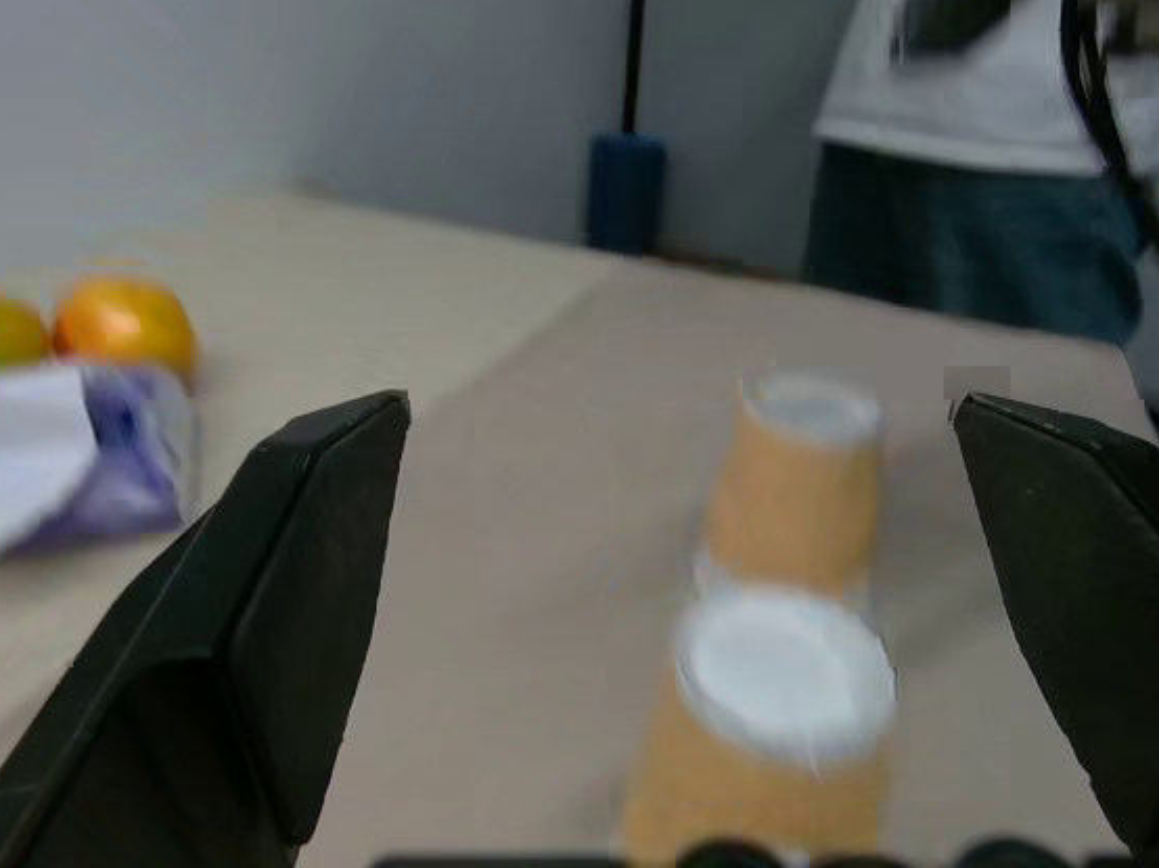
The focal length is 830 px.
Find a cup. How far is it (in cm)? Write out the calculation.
Pixel: (764, 751)
Endpoints: (649, 725), (890, 725)
Size in the image = 890 − 649 = 241 px
True size ≈ 5.4 cm
Depth = focal length × true size / size in the image = 830 × 5.4 / 241 = 18.6 cm
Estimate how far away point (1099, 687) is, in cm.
7.4
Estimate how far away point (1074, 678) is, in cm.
7.8
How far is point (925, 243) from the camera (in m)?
0.863
